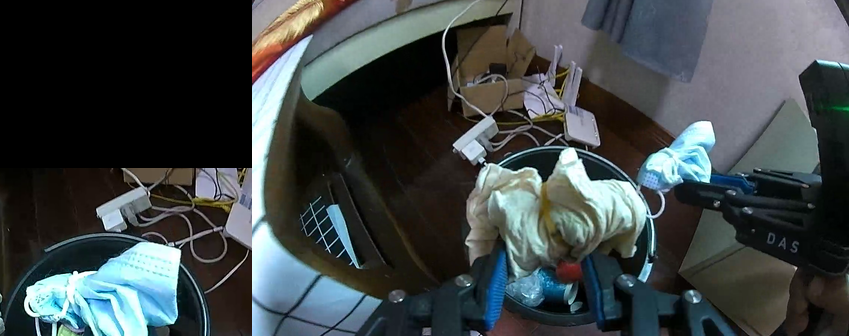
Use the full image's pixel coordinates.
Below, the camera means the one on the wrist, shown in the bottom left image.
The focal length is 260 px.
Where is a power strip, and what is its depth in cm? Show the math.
Pixel: (122, 207)
Edges: (102, 222), (149, 199)
Apparent span = √((149 − 102)² + (222 − 199)²) = 52 px
Real span ≈ 13.0 cm
Distance = focal length × real span / apparent span = 260 × 13.0 / 52 = 65.0 cm
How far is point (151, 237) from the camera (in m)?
0.616
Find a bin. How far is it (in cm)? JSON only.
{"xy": [194, 284], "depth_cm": 26.7}
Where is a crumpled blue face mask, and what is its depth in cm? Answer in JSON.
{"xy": [127, 298], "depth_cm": 10.3}
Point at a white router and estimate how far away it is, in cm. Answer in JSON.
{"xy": [249, 226], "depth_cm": 54.0}
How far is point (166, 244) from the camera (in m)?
0.596
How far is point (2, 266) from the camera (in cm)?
53.4
